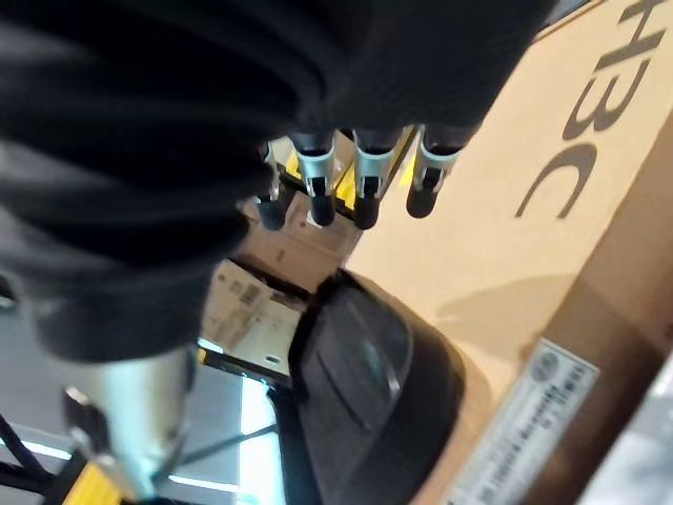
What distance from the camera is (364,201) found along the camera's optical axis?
6.29 inches

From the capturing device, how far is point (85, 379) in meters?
0.065

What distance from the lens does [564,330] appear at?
163 millimetres

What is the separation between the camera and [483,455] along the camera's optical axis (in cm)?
17.1

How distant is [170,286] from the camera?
0.062 metres

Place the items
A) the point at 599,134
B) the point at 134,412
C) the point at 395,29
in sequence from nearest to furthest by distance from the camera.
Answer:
1. the point at 395,29
2. the point at 134,412
3. the point at 599,134

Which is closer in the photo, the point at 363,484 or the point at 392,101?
the point at 392,101

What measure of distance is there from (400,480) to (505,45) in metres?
0.185

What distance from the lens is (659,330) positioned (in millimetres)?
163

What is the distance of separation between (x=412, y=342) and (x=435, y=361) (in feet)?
0.057

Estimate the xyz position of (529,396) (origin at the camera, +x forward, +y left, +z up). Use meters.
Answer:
(0.169, -0.106, -0.064)

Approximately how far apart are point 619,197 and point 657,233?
2.5cm

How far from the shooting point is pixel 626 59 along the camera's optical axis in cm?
18.1

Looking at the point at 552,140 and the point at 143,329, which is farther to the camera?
the point at 552,140

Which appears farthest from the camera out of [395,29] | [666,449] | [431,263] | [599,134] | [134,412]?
[431,263]

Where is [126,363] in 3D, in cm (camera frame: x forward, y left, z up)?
(6.5, 3.8, -1.8)

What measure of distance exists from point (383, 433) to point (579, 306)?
0.372 ft

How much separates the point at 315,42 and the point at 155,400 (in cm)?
8.5

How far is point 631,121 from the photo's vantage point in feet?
0.541

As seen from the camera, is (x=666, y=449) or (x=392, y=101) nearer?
(x=392, y=101)

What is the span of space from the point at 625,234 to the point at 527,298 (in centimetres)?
5.1

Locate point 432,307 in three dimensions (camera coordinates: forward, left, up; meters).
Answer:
(0.241, -0.081, -0.028)

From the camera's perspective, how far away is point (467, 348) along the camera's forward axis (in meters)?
0.199
